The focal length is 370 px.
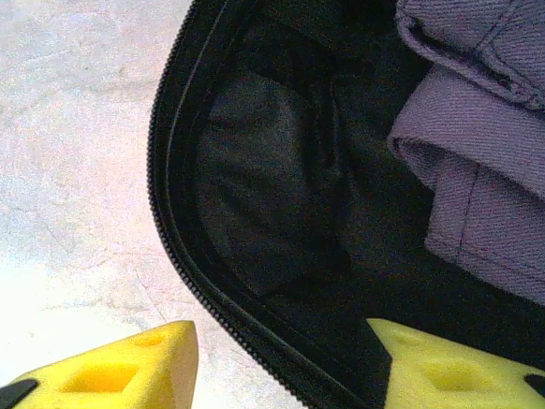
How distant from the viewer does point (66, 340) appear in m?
0.267

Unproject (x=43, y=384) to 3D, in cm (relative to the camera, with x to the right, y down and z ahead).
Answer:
(-4.0, 3.1, 6.3)

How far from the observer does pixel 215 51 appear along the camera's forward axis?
0.134 meters

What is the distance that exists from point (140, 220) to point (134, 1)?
21.4cm

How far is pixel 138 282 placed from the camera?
0.843ft

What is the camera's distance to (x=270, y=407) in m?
0.204

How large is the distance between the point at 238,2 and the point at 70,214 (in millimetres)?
238

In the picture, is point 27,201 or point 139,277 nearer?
point 139,277

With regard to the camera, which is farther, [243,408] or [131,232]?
[131,232]

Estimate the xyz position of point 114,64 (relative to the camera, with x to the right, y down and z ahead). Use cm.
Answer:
(-14.1, -12.5, 32.5)

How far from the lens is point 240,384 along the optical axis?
21.3 centimetres

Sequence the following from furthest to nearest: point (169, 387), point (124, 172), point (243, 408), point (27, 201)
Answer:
1. point (27, 201)
2. point (124, 172)
3. point (243, 408)
4. point (169, 387)

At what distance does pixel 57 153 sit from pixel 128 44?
0.116 meters

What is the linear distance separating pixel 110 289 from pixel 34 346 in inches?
3.15

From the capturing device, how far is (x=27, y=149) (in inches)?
13.38

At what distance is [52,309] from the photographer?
27.9 centimetres

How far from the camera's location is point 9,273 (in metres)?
0.306

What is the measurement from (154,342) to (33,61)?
406 mm

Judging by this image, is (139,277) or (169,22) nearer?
(139,277)

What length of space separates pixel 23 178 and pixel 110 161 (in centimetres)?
10.2

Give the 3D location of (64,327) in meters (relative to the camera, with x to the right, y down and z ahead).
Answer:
(-0.154, 0.091, 0.271)

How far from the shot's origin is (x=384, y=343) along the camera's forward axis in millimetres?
77

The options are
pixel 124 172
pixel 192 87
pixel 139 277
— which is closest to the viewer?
pixel 192 87
